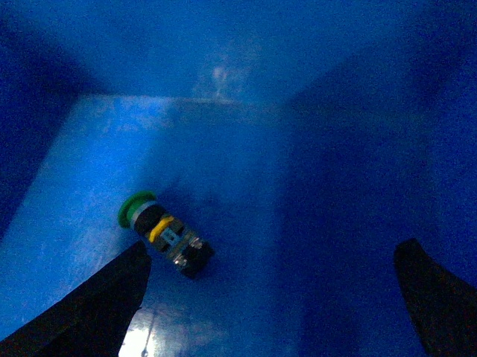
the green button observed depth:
21.9 centimetres
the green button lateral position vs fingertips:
Left 6.8 centimetres
